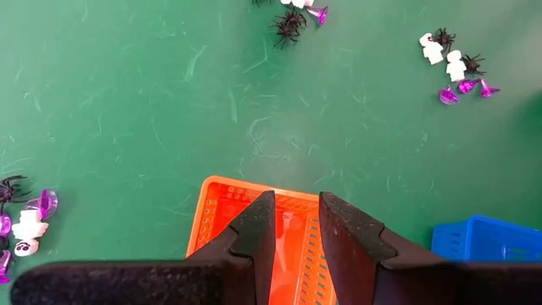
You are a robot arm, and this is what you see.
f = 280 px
The spot at pixel (149,200) is at a depth of 24.4 centimetres.
Seen from the camera, the spot at pixel (281,243) lies at a depth of 25.5 centimetres.
The camera is separated from the spot at pixel (290,53) by 28.9 centimetres.
The camera is separated from the spot at pixel (489,51) by 33.6 centimetres.
distance from the spot at pixel (281,243) to the spot at pixel (462,87) is roughly 27.5 centimetres
